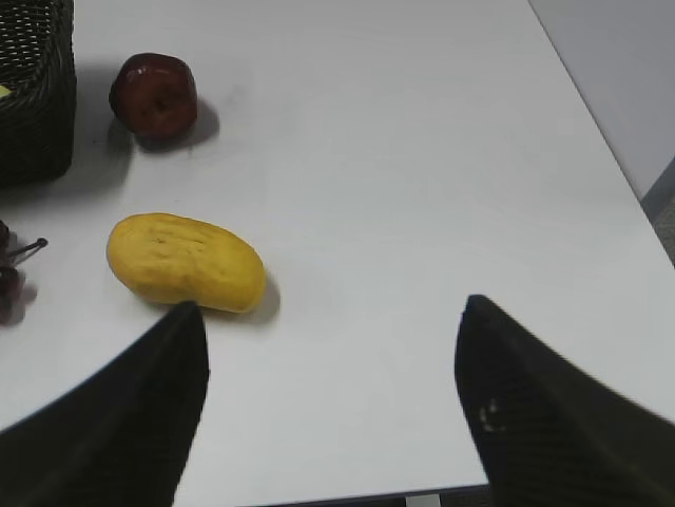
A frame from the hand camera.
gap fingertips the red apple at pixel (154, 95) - 36.7 cm.
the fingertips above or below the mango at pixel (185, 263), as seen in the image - Below.
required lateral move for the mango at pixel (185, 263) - Left.
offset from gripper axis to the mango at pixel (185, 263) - 9.0 cm left / 7.7 cm down.
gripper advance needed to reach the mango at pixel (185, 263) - 19.0 cm.
